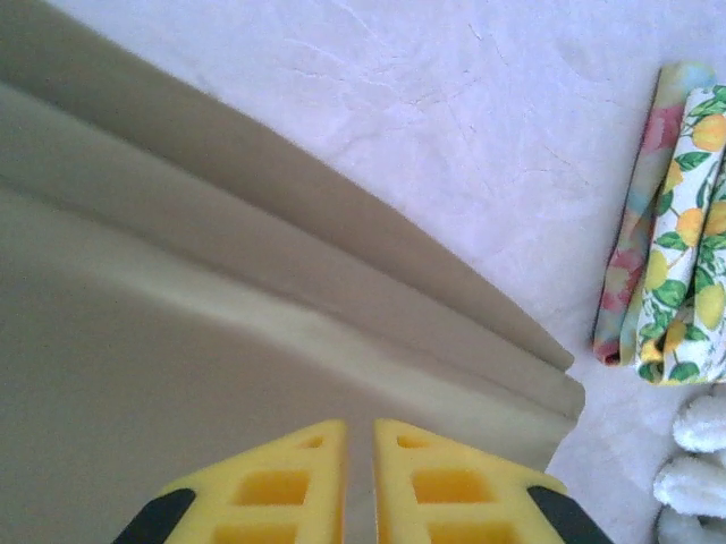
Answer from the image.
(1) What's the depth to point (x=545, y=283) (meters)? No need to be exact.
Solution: around 0.27 m
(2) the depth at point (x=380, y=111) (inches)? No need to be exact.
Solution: around 7 in
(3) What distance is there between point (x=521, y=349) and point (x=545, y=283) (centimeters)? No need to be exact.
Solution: around 5 cm
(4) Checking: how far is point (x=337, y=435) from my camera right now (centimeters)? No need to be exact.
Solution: around 8 cm
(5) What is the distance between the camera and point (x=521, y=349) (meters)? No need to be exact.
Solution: around 0.25 m
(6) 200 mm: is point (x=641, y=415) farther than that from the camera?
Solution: yes
